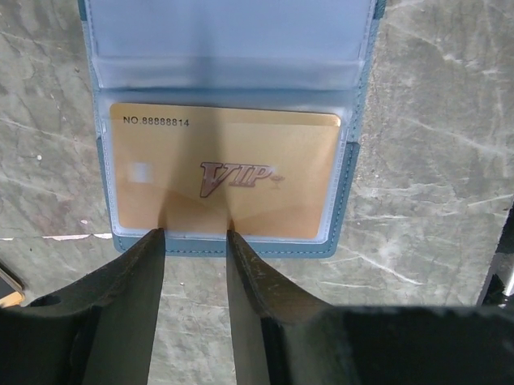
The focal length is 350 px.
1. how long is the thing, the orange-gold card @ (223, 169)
approx. 8.6 cm
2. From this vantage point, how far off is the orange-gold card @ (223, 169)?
approx. 13.9 cm
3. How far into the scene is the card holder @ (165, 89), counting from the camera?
approx. 12.7 cm
